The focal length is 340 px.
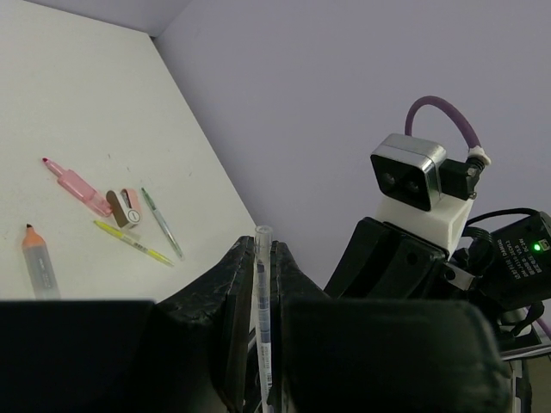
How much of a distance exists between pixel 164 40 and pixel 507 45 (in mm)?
741

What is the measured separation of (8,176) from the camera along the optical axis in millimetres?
420

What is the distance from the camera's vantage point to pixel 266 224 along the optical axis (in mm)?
865

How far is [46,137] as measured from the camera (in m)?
0.485

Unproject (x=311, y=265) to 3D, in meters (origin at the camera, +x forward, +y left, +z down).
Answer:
(0.849, -0.089, 0.140)

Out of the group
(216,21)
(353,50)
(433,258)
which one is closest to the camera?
(433,258)

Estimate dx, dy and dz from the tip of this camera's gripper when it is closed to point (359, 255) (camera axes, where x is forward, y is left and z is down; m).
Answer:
(0.072, -0.061, 0.013)

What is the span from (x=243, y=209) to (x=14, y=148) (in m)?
0.465

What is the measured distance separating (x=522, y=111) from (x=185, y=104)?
0.696 m

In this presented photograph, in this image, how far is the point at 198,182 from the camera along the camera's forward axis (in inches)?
28.27

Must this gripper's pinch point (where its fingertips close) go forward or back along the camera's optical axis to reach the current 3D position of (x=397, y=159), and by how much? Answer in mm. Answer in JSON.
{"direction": "forward", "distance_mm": 54}

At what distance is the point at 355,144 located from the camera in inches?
28.79

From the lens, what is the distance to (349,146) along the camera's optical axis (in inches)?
29.02

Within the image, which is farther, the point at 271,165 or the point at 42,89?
the point at 271,165

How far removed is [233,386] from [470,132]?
0.728 ft

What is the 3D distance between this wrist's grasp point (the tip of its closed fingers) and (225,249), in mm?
562

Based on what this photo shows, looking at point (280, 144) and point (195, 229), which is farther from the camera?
point (280, 144)

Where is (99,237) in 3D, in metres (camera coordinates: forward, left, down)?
(0.485, 0.254, 0.040)

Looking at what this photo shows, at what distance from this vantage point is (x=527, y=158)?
2.030 ft

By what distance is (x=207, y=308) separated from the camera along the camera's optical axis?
0.074 meters

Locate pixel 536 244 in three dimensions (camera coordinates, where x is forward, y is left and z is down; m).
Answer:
(0.231, -0.180, 0.024)

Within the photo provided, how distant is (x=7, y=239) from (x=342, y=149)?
0.604 metres

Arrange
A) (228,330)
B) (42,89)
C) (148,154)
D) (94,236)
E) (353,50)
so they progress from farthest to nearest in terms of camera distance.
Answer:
(353,50)
(148,154)
(42,89)
(94,236)
(228,330)

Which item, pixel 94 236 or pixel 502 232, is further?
pixel 94 236

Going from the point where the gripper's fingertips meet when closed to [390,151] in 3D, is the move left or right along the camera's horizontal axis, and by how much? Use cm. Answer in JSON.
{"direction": "right", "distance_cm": 7.8}

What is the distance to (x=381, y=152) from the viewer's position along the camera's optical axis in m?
0.212

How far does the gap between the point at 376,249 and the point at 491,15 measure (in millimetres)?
606
